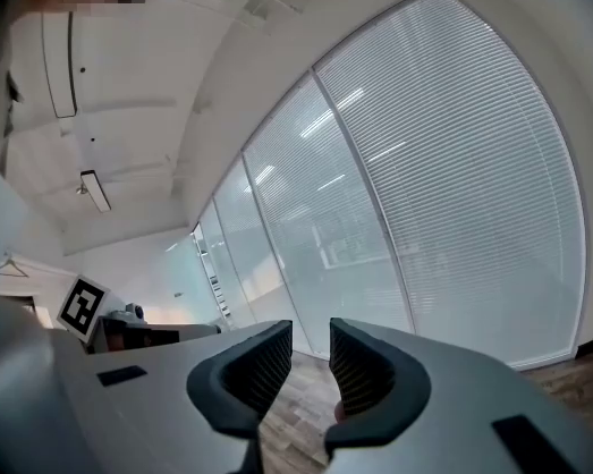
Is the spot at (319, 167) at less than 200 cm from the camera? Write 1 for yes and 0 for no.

1

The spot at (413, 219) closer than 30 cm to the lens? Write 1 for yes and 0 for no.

0

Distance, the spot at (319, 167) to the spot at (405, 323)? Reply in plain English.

The distance from the spot at (319, 167) to the spot at (405, 323) is 123.8 cm.

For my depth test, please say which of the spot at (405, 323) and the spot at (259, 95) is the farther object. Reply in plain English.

From the camera's viewpoint, the farther of the spot at (405, 323) and the spot at (259, 95) is the spot at (259, 95).

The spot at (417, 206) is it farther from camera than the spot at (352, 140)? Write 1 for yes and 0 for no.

0

